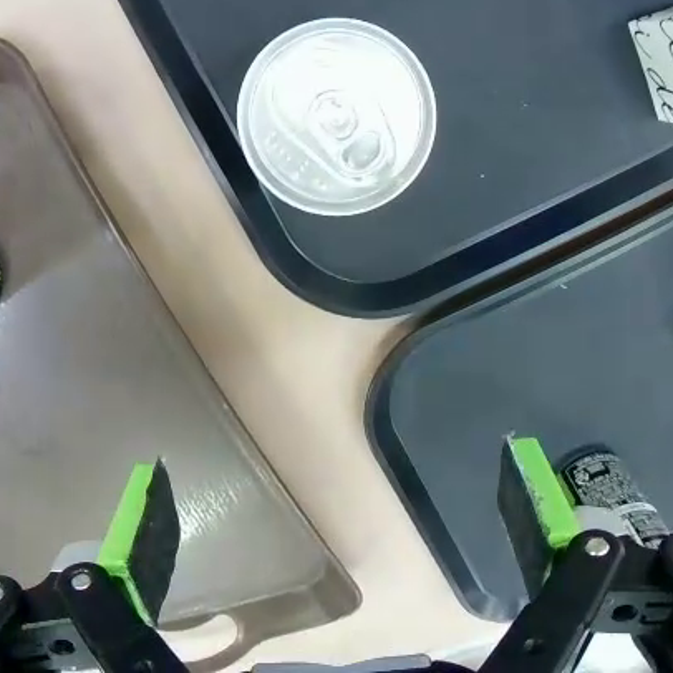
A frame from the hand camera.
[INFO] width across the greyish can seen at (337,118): 5 cm
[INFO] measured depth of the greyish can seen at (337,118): 15 cm
